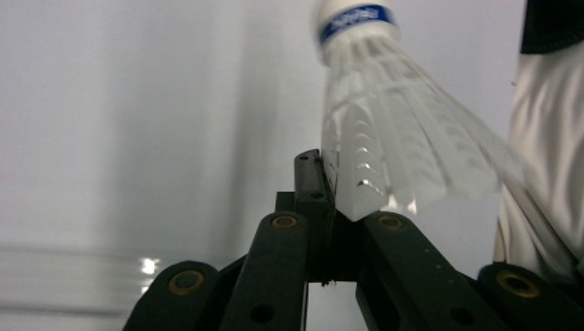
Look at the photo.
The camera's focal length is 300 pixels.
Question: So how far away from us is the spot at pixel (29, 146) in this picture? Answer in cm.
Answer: 20.3 centimeters

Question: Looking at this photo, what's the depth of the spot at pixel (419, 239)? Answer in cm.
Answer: 7.0 centimeters

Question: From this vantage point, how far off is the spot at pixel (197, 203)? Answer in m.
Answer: 0.213 meters

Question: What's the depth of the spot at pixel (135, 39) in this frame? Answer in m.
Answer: 0.203 meters

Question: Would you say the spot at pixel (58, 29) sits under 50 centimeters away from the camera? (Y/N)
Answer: Y

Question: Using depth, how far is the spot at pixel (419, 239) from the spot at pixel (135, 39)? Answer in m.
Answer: 0.218 meters

